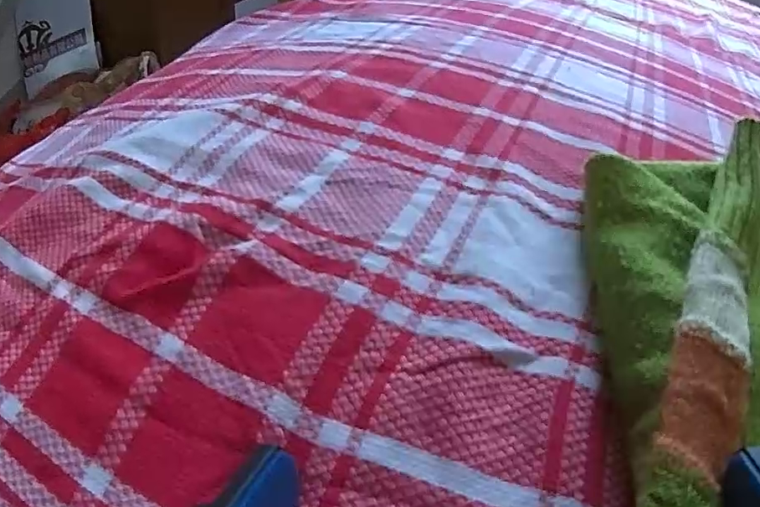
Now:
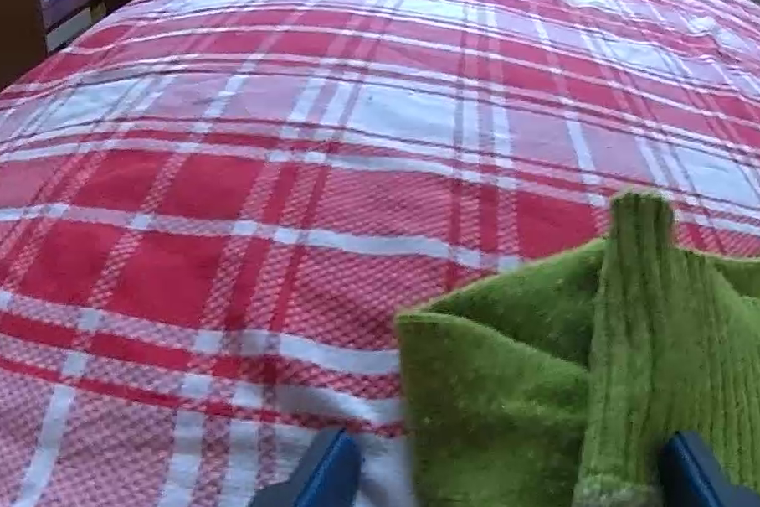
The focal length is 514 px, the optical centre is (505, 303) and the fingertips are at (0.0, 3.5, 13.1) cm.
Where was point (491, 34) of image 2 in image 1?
[657, 53]
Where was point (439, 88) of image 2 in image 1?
[617, 75]
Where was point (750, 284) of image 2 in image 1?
out of view
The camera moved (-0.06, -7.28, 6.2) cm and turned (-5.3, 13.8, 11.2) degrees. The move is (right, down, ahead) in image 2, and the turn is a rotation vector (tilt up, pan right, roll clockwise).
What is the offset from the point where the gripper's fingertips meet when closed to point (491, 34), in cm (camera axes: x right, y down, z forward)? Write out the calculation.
Match in image 1: (657, 53)
Lens distortion: too large to triangulate
Depth by eye ≈ 29.0 cm
Right of the camera ≈ -0.9 cm
Down from the camera ≈ -16.8 cm
Offset = (right, down, depth) − fingertips = (-0.9, -16.8, 29.0) − (0.0, 3.5, 13.1) = (-0.9, -20.3, 15.9) cm
Between the fingers? no
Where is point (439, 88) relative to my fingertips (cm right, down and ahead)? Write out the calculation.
Match in image 1: (617, 75)
Lens distortion: too large to triangulate
Depth by eye ≈ 22.1 cm
Right of the camera ≈ -3.0 cm
Down from the camera ≈ -9.9 cm
Offset = (right, down, depth) − fingertips = (-3.0, -9.9, 22.1) − (0.0, 3.5, 13.1) = (-3.0, -13.4, 9.0) cm
Between the fingers? no
